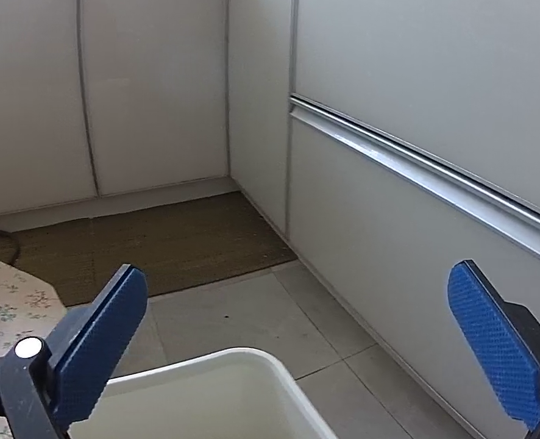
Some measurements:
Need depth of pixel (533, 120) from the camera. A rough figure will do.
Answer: About 11 inches.
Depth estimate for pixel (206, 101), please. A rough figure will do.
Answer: About 39 inches.
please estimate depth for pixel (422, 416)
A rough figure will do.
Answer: About 21 inches.
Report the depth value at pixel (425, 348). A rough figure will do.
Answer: About 19 inches.
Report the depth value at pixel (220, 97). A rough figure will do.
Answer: About 39 inches.
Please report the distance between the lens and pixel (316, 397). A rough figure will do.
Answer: About 23 inches.
